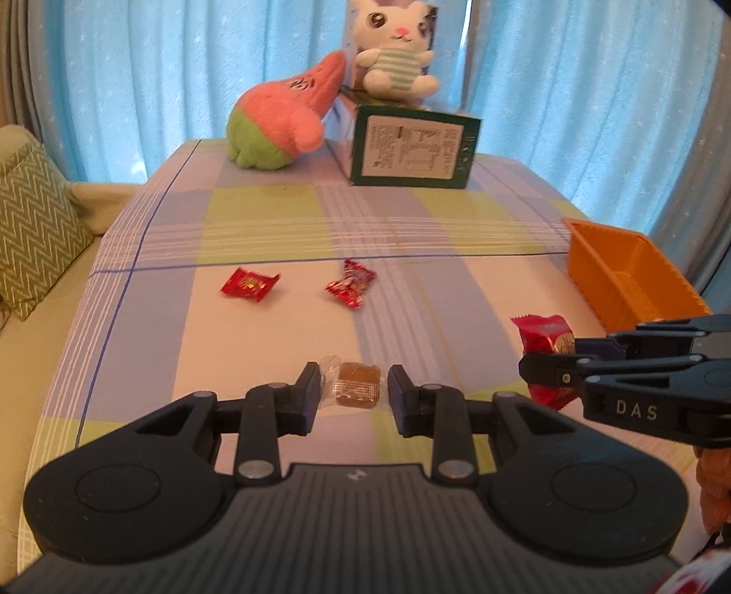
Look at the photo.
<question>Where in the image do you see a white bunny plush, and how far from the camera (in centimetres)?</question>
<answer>column 394, row 57, 40.9 cm</answer>
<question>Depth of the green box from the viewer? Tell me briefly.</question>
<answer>48.1 cm from the camera.</answer>
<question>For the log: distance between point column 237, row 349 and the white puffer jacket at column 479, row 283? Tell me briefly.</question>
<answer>I don't see a white puffer jacket.</answer>
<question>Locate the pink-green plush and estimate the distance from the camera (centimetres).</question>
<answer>column 281, row 124, 45.9 cm</answer>
